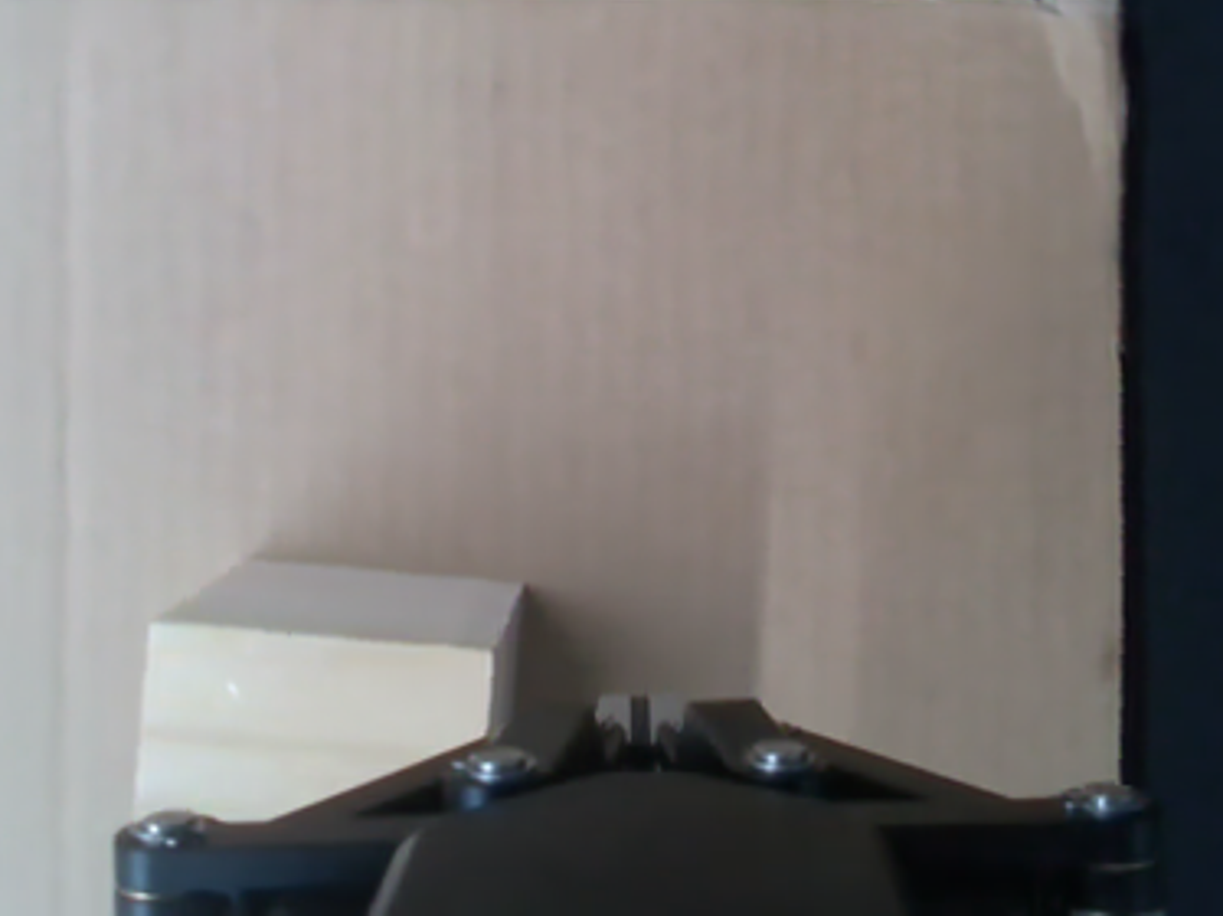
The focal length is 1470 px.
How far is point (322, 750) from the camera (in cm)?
25.8
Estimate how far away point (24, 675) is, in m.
0.32
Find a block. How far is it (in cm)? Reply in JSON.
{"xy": [331, 688], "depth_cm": 25.7}
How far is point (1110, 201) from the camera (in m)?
0.32
